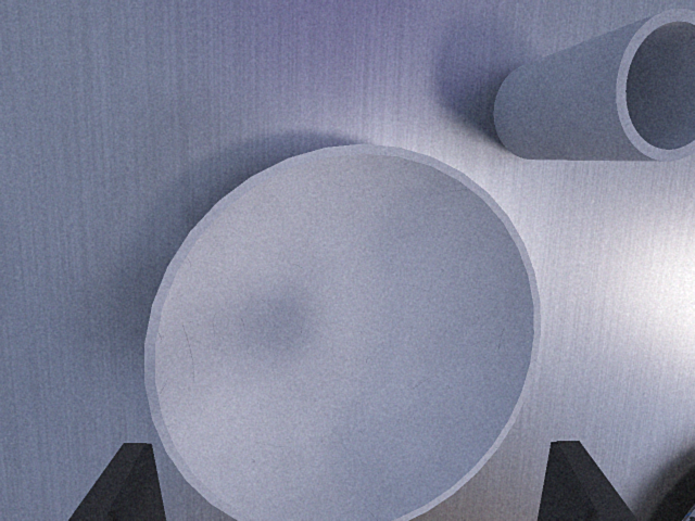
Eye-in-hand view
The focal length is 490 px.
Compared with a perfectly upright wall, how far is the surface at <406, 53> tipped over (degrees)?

90 degrees.

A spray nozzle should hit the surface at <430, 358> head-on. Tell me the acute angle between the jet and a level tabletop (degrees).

70 degrees.

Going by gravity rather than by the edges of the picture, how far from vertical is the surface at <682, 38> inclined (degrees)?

1 degree.

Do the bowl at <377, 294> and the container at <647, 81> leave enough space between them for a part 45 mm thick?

No.

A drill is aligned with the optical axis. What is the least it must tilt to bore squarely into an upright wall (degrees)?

71 degrees.

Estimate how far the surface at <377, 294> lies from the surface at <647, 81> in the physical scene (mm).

121 mm.

